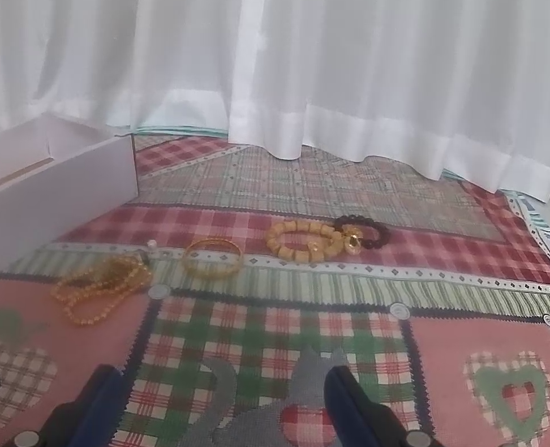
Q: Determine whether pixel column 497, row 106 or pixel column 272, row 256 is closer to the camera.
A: pixel column 272, row 256
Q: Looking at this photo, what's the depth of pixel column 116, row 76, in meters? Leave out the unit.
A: 0.664
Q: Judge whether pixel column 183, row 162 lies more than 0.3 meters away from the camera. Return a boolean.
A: true
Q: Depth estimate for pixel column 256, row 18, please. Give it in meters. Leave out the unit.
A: 0.567
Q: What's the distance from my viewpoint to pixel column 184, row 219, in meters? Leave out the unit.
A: 0.442
